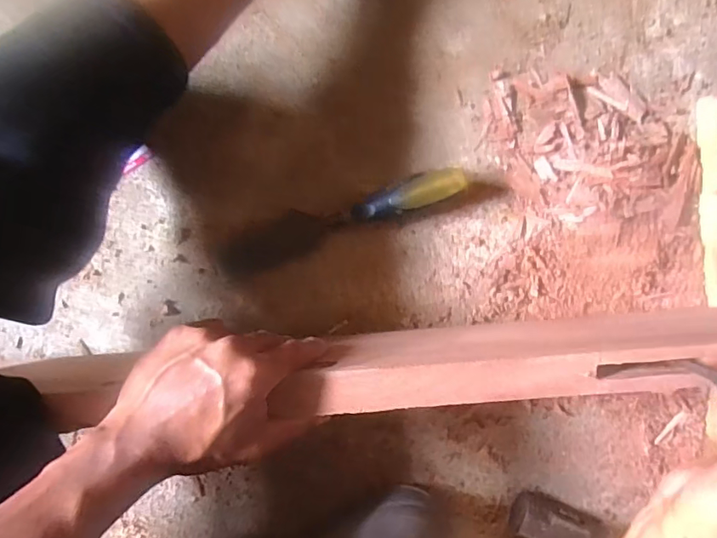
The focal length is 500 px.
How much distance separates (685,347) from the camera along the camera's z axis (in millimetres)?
353

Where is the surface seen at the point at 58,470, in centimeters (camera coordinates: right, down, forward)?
(-17.0, 11.4, 28.6)

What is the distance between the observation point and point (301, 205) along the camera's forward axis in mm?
470

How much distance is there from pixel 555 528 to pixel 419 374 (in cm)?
24.0

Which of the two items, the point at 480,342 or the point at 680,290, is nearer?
the point at 480,342

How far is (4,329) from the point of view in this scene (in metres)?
0.486

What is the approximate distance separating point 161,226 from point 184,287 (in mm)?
63

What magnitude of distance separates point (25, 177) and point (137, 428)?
0.579 ft

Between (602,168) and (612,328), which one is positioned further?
(602,168)

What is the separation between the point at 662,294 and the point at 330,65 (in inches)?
14.75

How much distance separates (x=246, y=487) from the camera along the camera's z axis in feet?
1.639

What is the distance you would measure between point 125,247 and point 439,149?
31.2 cm

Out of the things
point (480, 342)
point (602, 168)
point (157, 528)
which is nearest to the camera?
point (480, 342)

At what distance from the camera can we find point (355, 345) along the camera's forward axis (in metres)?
0.395

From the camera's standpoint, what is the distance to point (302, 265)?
0.472 metres

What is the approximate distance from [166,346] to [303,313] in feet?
0.549

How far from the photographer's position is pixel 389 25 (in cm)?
45.6

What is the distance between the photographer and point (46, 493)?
0.274 meters

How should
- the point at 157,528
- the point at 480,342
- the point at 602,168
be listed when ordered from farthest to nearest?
1. the point at 157,528
2. the point at 602,168
3. the point at 480,342

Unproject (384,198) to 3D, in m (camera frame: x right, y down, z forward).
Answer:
(0.022, -0.061, 0.438)

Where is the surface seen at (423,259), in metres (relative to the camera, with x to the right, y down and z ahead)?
(0.061, -0.009, 0.475)

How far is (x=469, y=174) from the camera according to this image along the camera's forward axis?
0.468 meters
